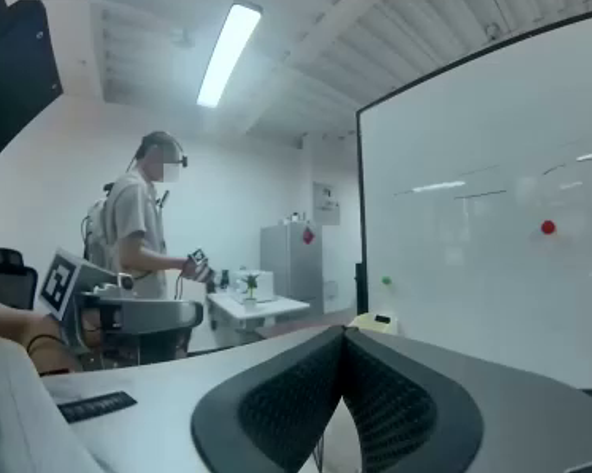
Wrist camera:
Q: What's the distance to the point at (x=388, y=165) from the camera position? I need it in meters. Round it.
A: Approx. 0.78 meters
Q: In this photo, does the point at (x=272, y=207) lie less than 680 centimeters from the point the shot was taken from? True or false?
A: True
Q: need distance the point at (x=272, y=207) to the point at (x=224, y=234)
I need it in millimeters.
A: Approx. 817 millimeters
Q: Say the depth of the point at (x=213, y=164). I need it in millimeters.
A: Approx. 3239 millimeters
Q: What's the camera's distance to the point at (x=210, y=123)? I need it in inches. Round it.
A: Approx. 127 inches
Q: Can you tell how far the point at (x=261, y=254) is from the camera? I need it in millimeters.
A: Approx. 3395 millimeters
